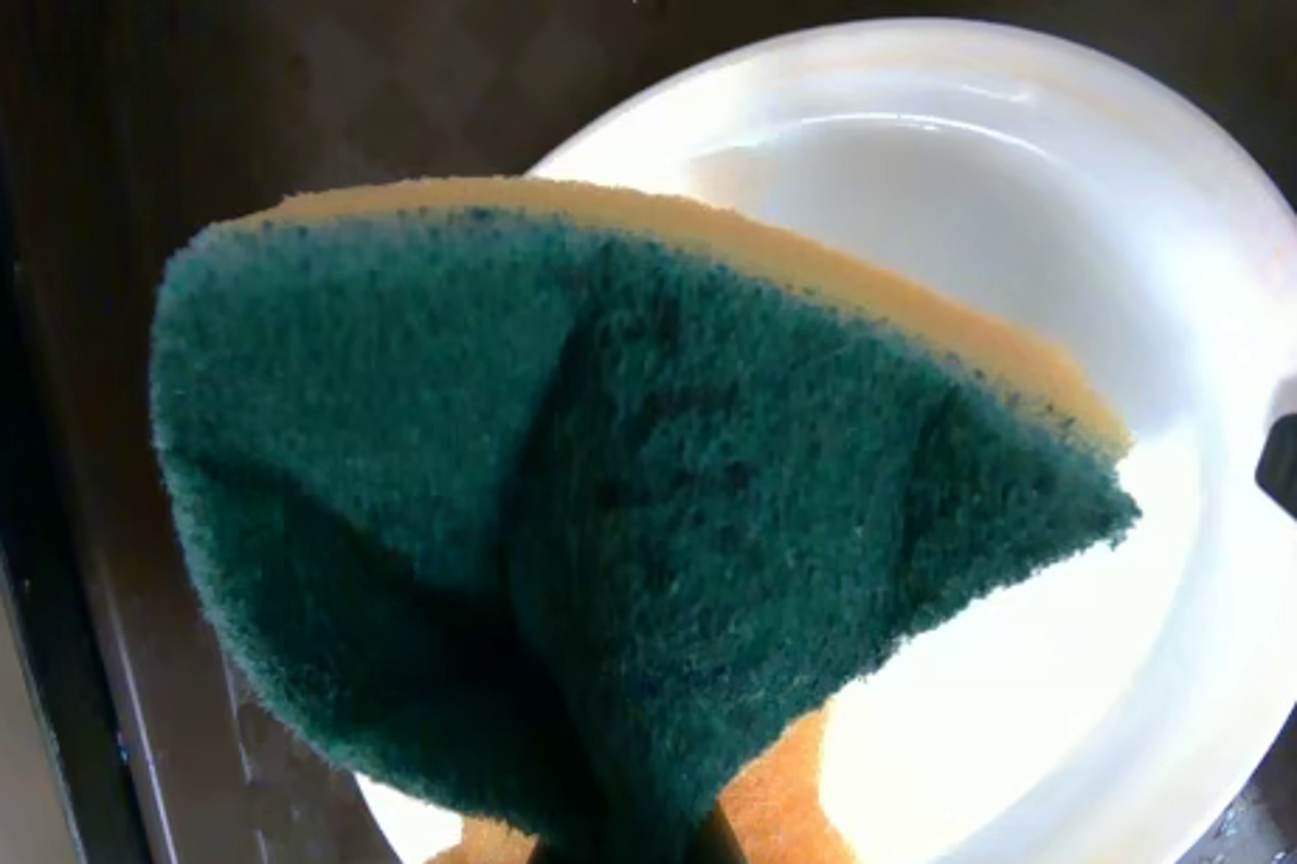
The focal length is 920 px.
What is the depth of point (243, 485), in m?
0.074
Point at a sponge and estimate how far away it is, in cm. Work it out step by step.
Location: (609, 460)
Edges: (273, 710), (819, 249)
Apparent span = √((819 − 273)² + (710 − 249)²) = 715 px
Actual span ≈ 6.2 cm
Depth = focal length × actual span / apparent span = 920 × 6.2 / 715 = 8.0 cm
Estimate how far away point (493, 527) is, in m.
0.079
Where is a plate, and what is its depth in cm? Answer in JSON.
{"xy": [972, 153], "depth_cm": 15.5}
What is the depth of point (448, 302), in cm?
7.0
